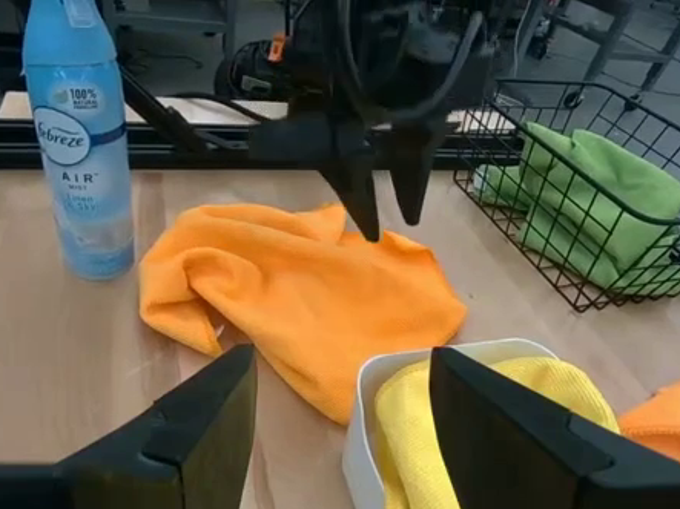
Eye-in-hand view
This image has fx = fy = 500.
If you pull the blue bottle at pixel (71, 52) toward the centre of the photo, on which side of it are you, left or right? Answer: right
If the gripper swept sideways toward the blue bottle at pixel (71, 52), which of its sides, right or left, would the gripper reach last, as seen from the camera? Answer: left
